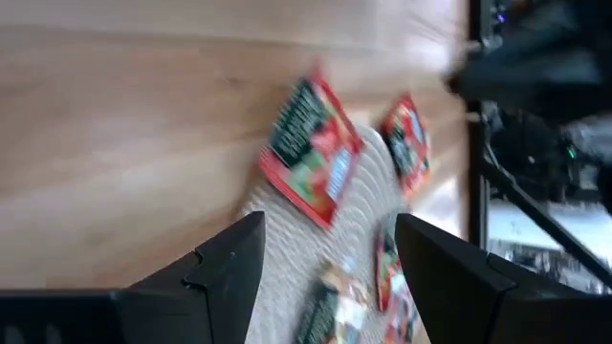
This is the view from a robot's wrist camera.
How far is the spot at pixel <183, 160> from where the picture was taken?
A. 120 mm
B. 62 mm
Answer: A
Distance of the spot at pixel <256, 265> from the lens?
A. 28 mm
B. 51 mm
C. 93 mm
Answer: C
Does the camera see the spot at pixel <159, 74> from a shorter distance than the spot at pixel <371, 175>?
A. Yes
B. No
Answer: A
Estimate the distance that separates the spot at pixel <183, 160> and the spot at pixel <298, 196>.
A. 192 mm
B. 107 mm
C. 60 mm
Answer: C
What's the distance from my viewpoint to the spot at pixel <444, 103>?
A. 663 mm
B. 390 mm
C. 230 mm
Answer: B
